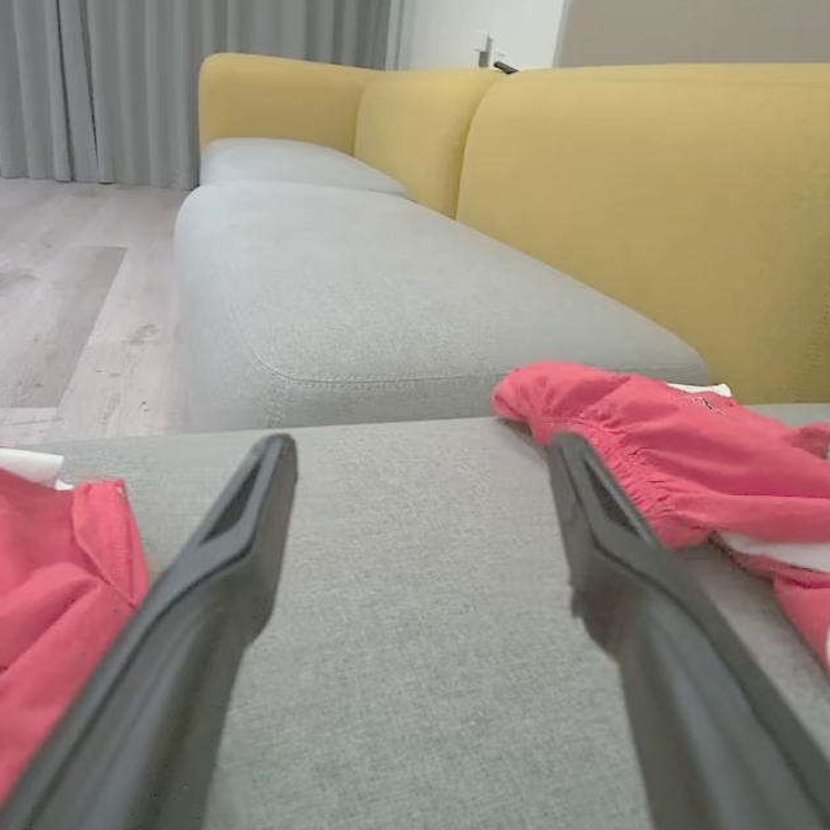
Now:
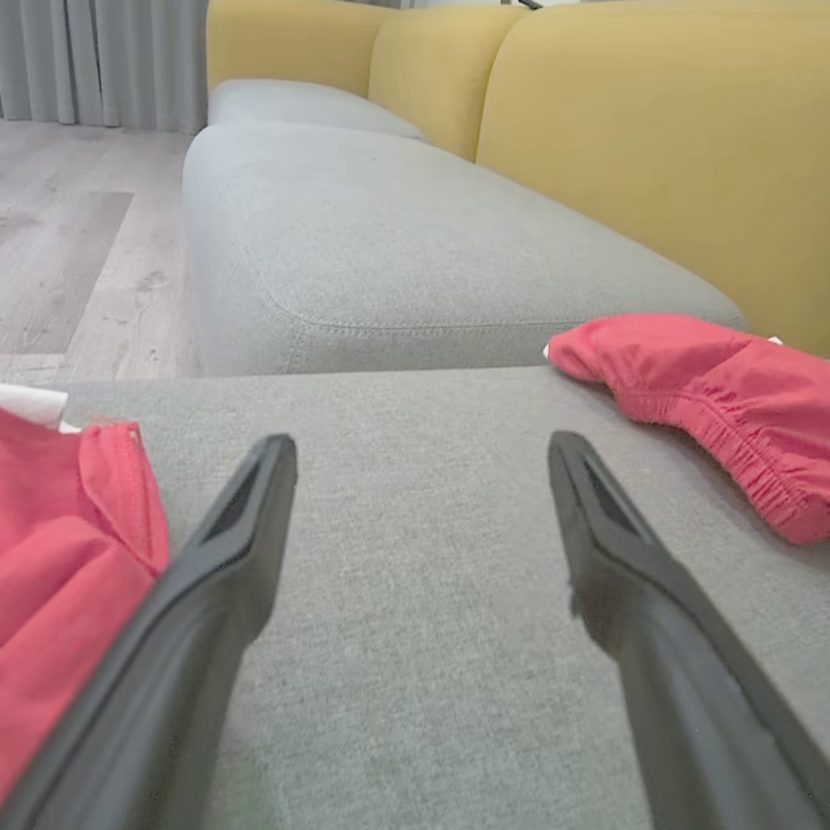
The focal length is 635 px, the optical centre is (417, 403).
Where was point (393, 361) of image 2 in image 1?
[368, 412]
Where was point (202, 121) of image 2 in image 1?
[195, 177]
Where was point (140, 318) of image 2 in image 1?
[132, 370]
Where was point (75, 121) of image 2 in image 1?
[71, 178]
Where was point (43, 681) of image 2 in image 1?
[42, 693]
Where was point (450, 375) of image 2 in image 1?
[413, 427]
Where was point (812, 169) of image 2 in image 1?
[760, 225]
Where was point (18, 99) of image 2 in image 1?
[15, 157]
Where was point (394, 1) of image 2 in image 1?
[379, 62]
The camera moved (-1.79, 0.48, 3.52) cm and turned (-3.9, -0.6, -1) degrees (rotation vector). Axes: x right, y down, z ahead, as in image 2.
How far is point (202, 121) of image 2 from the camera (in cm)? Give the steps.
In image 1: (195, 177)
Lens distortion: small
With the camera's turn undone = (195, 177) rotated by (3.9, 0.6, 1) degrees = (201, 124)
Disparity in y = 124 − 121 = 3 px, too small to triangulate
Estimated depth ≈ 317.0 cm
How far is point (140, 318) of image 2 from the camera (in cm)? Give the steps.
In image 1: (132, 370)
Lens distortion: small
With the camera's turn undone = (132, 370) rotated by (3.9, 0.6, 1) degrees = (139, 322)
Disparity in y = 322 − 318 = 4 px, too small to triangulate
Estimated depth ≈ 122.6 cm
